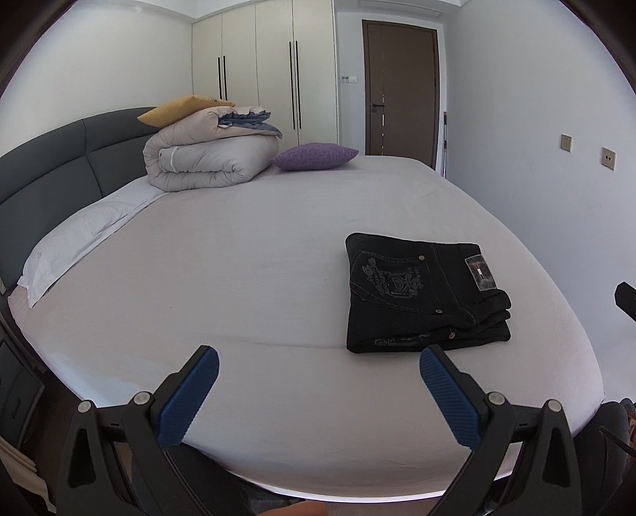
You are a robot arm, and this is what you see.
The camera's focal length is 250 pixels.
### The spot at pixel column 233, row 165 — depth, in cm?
94.8 centimetres

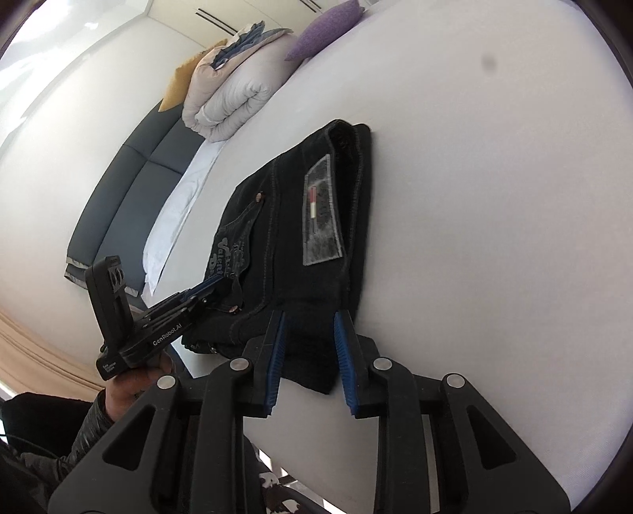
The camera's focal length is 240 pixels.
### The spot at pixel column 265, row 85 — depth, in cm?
87.4 centimetres

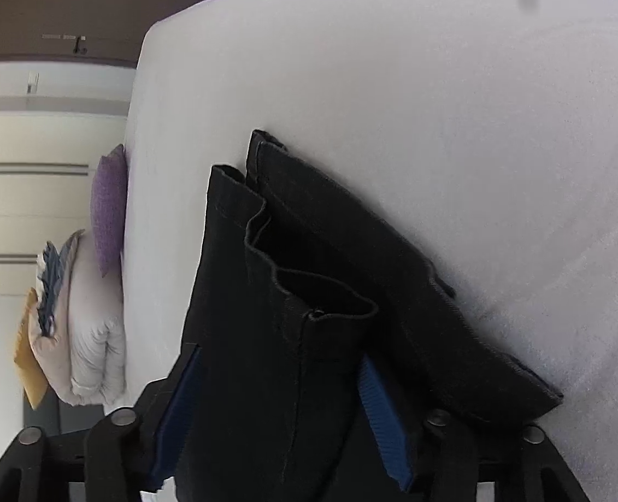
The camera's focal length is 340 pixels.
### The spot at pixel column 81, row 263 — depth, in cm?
101.5 centimetres

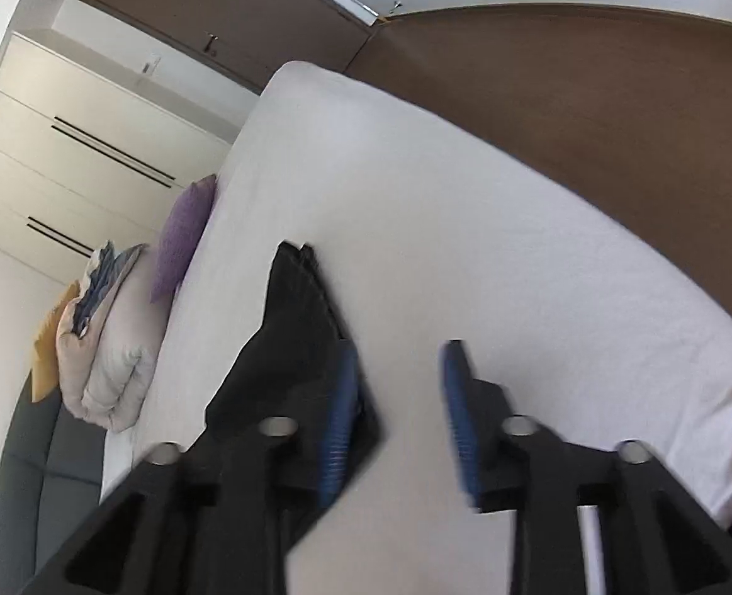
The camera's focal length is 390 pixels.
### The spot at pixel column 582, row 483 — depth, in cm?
6.5 centimetres

